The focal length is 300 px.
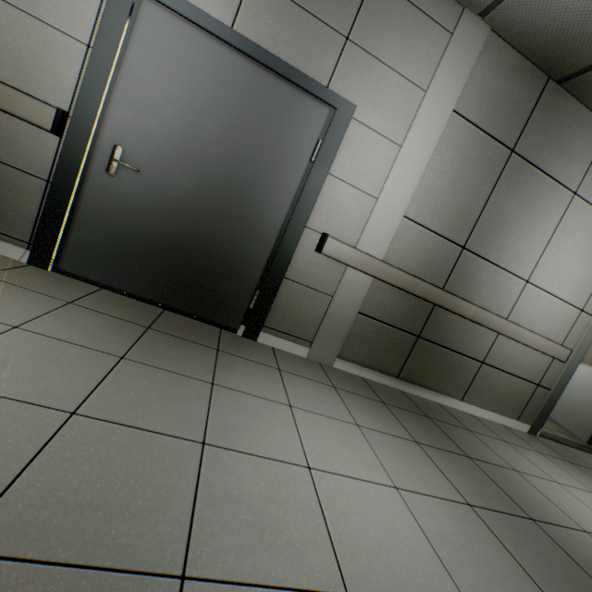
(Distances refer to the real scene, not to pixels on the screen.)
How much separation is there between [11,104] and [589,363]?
8.80 m

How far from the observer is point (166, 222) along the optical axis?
2377mm

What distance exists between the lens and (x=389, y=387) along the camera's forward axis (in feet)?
10.2

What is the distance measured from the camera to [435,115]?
2600 millimetres

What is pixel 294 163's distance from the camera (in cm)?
247

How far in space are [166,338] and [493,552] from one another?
2107 millimetres

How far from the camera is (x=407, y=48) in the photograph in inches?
96.8

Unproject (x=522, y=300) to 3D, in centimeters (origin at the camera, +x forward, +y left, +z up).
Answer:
(326, -249, -5)

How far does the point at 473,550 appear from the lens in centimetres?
130

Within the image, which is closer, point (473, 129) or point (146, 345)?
point (146, 345)

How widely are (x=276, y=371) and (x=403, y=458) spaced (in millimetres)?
1022

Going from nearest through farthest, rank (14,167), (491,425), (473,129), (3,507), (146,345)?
(3,507) < (146,345) < (14,167) < (473,129) < (491,425)

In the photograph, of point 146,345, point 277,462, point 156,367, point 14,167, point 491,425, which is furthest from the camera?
point 491,425

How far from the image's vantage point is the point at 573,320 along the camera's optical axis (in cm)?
346

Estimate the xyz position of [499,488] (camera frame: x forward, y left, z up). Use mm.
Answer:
(1964, -1353, -1280)

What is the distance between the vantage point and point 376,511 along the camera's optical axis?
129 centimetres

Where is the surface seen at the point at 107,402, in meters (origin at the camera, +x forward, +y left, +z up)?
(1.24, 0.79, -0.45)

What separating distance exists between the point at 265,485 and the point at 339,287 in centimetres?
189

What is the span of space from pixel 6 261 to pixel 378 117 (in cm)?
310

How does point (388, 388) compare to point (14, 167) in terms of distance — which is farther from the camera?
point (388, 388)

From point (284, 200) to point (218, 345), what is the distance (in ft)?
4.32

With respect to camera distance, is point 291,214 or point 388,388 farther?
point 388,388

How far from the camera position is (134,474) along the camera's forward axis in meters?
0.98
